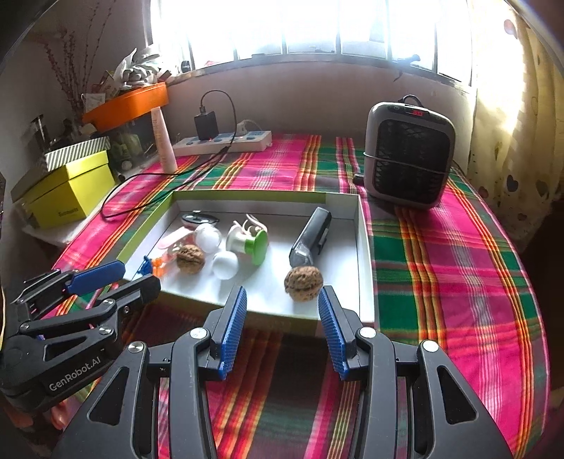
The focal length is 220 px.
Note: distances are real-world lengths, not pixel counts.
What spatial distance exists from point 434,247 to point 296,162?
0.270 meters

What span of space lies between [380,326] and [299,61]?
58.1 centimetres

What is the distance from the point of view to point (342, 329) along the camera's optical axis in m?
0.078

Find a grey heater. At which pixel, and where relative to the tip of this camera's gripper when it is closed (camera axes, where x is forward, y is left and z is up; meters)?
(409, 155), offset (0.081, -0.151, 0.131)

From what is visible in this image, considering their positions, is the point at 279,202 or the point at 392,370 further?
the point at 279,202

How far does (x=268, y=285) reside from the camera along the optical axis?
191 millimetres

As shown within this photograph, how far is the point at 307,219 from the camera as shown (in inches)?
9.88

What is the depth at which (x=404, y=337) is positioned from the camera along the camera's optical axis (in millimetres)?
140

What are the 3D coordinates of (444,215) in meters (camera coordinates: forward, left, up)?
(0.246, -0.236, 0.030)

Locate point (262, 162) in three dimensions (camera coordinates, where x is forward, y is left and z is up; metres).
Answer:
(0.384, 0.033, 0.137)

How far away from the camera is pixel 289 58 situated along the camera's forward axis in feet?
1.370

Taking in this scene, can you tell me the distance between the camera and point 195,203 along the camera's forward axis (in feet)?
0.899

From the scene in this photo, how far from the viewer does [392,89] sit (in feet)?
1.332

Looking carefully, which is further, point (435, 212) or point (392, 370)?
point (435, 212)

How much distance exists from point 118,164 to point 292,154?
0.501 metres

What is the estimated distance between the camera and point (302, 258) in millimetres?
186

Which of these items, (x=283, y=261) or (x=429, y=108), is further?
(x=429, y=108)

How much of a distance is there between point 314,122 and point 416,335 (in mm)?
535

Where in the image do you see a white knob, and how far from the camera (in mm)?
(225, 265), 188 mm
